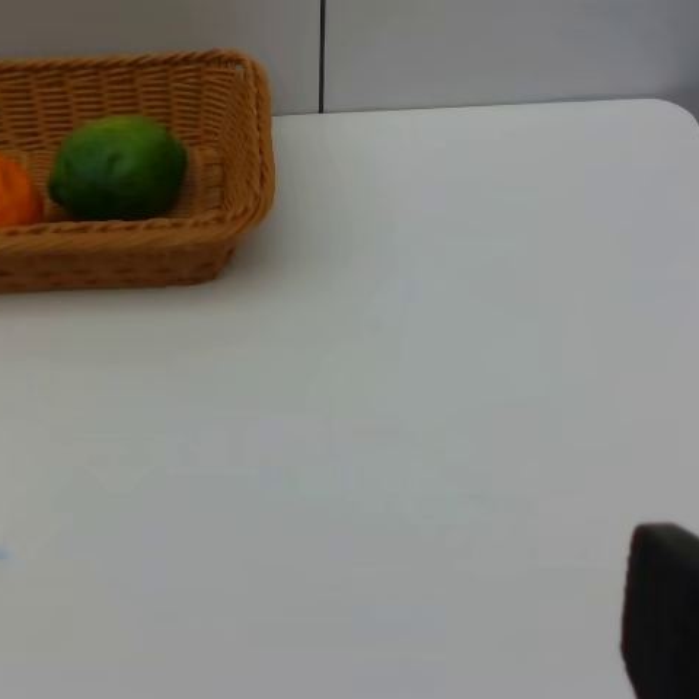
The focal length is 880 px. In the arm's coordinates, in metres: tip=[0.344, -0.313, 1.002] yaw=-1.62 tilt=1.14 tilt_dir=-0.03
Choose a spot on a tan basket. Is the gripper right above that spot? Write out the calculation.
Tan basket: pixel (42, 255)
Spot straight below the gripper: below the image
Gap right in the image ≈ -0.126 m
Gap up in the image ≈ 0.329 m
Image right, in the arm's axes = (cos(yaw), sin(yaw)) = (cos(-1.62), sin(-1.62)) = (-0.049, -0.999)
Image up, in the arm's axes = (-sin(yaw), cos(yaw)) = (0.999, -0.049)
Move = gap right * image right + gap up * image up = -0.126 * (-0.049, -0.999) + 0.329 * (0.999, -0.049) = (0.335, 0.110) m
Goal = tip + move = (0.344, -0.313) + (0.335, 0.110) = (0.679, -0.203) m
Distance to move = sqrt(0.335^2 + 0.110^2) = 0.353 m
Lined up (within 0.02 m)? 0.353 >= 0.02, so no
